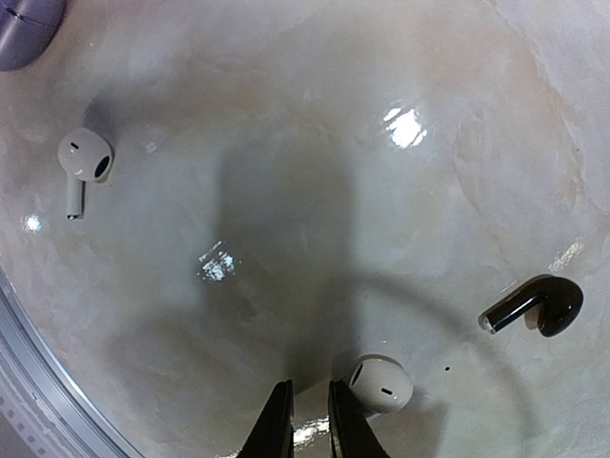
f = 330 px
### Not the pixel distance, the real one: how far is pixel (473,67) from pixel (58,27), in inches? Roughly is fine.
6 inches

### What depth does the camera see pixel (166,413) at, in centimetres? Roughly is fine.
About 11 centimetres.

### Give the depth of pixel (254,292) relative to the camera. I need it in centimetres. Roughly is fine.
Estimated at 9 centimetres.

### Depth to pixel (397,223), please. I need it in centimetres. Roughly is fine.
8 centimetres.

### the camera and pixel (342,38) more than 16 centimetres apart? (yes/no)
No

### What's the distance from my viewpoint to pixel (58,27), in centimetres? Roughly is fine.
It's 8 centimetres away.

